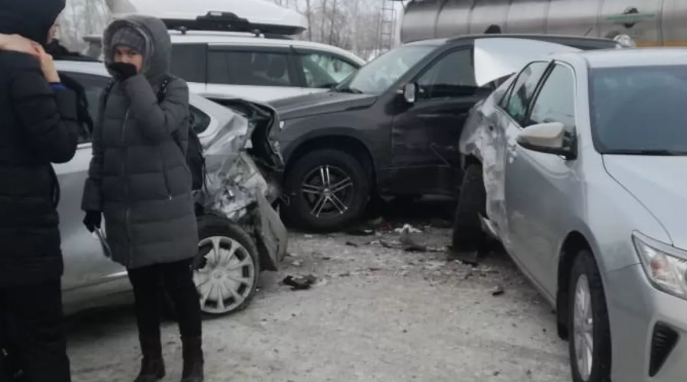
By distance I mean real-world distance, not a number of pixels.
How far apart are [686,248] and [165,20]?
399 inches

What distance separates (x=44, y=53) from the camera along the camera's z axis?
2993mm

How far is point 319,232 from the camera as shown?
7.25 meters

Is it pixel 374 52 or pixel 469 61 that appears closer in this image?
pixel 469 61

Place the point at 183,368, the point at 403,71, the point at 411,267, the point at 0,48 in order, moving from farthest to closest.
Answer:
the point at 403,71 → the point at 411,267 → the point at 183,368 → the point at 0,48

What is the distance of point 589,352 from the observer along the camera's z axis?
3.49 meters

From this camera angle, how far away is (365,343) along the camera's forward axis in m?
4.51

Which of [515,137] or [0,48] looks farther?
[515,137]

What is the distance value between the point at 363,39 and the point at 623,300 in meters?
45.3

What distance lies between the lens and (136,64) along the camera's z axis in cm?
359

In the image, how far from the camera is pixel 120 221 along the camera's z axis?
3.68 metres

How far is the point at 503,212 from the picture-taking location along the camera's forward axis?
17.1 feet

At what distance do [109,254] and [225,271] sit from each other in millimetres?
1070

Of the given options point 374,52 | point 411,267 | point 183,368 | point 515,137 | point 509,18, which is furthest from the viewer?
point 374,52

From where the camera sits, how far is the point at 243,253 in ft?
16.3

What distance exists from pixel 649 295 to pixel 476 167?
10.9 feet

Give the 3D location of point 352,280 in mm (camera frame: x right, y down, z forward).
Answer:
(60, 619, 5765)

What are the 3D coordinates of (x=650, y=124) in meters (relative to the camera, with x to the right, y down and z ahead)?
(1.46, -0.32, 3.97)

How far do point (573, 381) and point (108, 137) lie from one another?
2324mm

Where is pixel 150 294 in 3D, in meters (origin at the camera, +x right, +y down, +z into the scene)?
(-0.89, 0.48, 3.89)

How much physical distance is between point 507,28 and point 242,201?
12306 mm

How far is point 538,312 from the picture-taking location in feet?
16.5

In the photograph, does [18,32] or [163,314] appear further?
[163,314]
